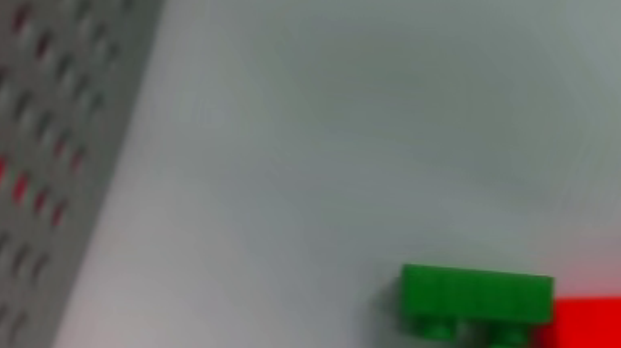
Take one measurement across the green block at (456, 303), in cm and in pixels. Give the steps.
Physical span ≈ 3.0 cm
Edges: (403, 299), (551, 312)
Span in pixels = sqrt((551 - 403)^2 + (312 - 299)^2) = 149 px
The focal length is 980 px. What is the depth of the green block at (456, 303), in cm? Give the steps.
Depth = focal length * physical span / span in pixels = 980 * 3.0 / 149 = 19.7 cm
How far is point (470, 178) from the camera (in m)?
0.223
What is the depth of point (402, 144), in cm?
22.4
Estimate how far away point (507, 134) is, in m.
0.227
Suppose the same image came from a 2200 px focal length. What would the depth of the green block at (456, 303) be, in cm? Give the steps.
Depth = focal length * physical span / span in pixels = 2200 * 3.0 / 149 = 44.3 cm
